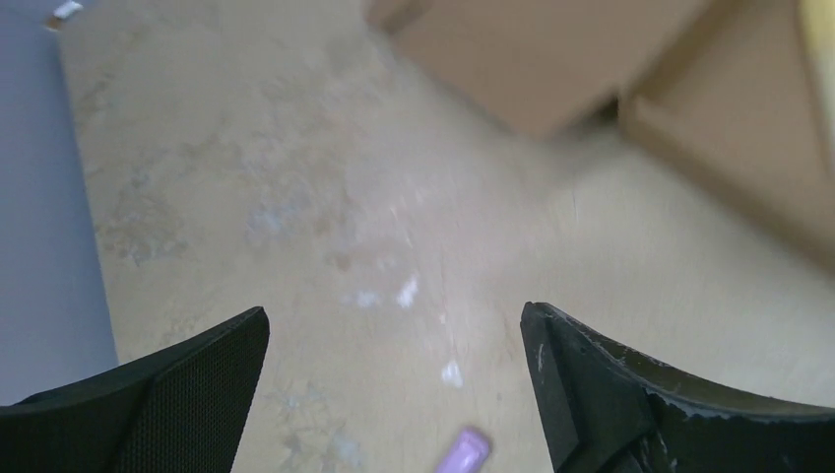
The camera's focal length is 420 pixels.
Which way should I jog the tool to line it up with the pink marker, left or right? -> Right, that's it.
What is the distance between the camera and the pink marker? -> Its depth is about 29.7 cm.
